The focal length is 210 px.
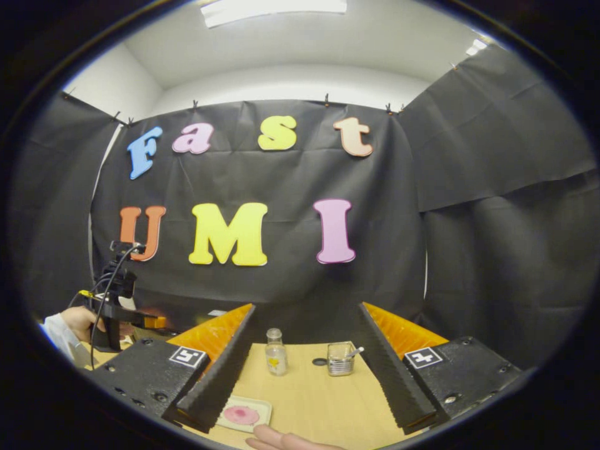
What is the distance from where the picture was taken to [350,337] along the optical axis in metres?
0.76

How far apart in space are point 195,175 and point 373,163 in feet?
2.84

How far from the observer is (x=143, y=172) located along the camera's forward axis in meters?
0.79

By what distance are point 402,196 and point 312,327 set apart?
0.80 metres

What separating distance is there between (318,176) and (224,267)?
61.4 centimetres

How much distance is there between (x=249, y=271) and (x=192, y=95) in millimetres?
1326

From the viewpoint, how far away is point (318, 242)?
0.84 metres

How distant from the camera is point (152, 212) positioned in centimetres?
78.4

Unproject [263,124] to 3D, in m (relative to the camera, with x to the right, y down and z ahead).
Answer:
(-0.195, -0.598, 0.923)

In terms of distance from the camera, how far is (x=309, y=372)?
458 millimetres

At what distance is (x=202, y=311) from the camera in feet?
2.44

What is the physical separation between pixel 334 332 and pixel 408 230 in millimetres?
629

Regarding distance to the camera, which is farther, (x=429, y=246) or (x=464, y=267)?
(x=429, y=246)

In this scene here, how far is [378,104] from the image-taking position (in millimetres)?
1004

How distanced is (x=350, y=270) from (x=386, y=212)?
0.34 m

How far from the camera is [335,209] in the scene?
0.86 metres

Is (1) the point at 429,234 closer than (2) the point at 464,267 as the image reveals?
No

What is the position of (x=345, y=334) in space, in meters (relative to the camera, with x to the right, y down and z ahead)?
(0.204, 0.556, 0.764)

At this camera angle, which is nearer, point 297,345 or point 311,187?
point 297,345

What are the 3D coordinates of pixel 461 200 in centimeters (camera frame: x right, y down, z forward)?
(63.5, -11.3, 59.7)

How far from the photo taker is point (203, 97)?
951 mm
